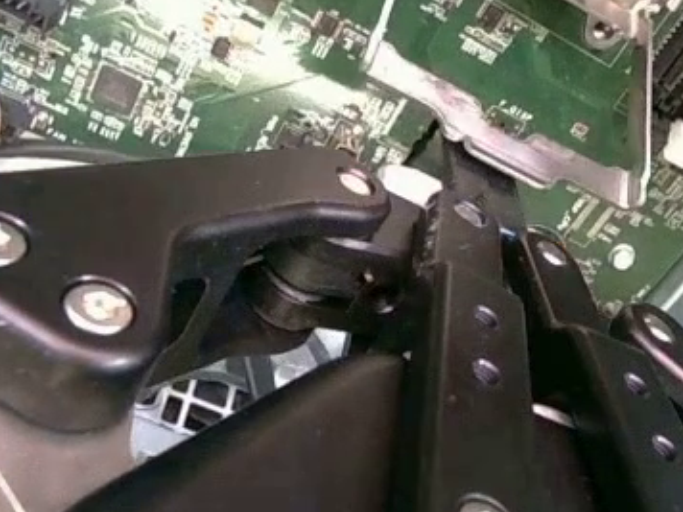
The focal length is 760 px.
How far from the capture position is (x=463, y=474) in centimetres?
6.7

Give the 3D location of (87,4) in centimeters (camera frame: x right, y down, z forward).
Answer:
(-6.1, -6.1, 18.6)

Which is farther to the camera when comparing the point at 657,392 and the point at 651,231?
the point at 651,231

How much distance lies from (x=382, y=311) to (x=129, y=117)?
4.51 inches

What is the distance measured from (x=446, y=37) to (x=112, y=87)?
8.6 cm

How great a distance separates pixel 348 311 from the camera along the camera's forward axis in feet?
0.376

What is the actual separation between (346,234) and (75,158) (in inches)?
4.58

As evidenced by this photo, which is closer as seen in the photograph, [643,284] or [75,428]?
[75,428]

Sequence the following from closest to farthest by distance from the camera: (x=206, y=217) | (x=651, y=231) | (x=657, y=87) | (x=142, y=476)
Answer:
1. (x=142, y=476)
2. (x=206, y=217)
3. (x=657, y=87)
4. (x=651, y=231)

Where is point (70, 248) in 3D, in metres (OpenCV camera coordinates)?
(-0.026, -0.001, 0.076)

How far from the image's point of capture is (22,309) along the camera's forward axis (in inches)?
2.66

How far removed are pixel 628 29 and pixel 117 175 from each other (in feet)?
0.457

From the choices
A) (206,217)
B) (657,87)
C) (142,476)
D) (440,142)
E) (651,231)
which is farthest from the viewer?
(651,231)

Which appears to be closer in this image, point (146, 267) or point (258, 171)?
point (146, 267)

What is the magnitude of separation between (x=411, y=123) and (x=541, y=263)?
87mm

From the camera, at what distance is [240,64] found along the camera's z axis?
0.193 metres

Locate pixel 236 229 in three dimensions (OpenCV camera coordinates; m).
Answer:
(-0.013, -0.003, 0.094)

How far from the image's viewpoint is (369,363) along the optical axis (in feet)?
0.282

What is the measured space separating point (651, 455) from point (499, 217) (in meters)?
0.061

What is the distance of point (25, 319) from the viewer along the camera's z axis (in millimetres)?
67

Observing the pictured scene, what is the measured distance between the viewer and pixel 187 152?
20.7 centimetres

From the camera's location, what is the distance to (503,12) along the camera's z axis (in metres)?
0.181

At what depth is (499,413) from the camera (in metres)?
0.077
